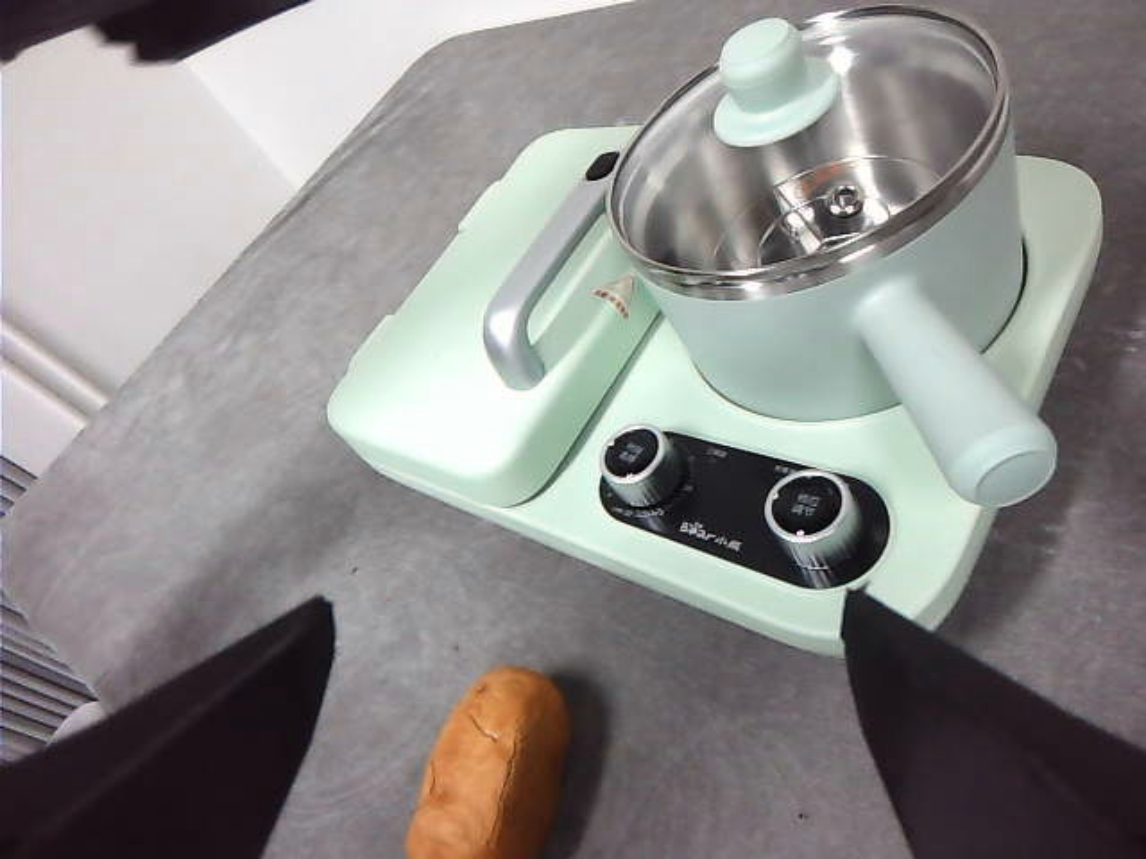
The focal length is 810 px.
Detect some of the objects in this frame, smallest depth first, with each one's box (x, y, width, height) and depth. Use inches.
1. glass pot lid: [607, 7, 401, 292], 12.1 in
2. light green electric cooker: [328, 7, 773, 646], 12.3 in
3. orange sausage-shaped bread: [406, 668, 163, 191], 12.9 in
4. light green pot: [607, 7, 449, 499], 14.0 in

